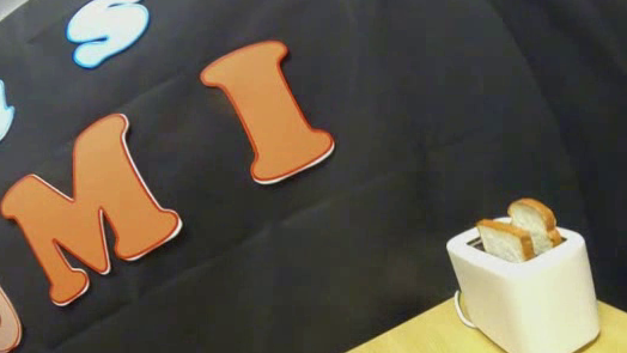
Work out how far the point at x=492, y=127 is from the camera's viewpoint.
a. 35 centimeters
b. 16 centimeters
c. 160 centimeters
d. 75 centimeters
d
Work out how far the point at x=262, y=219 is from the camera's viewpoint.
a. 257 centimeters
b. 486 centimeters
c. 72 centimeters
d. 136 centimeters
c
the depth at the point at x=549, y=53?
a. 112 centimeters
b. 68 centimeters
b
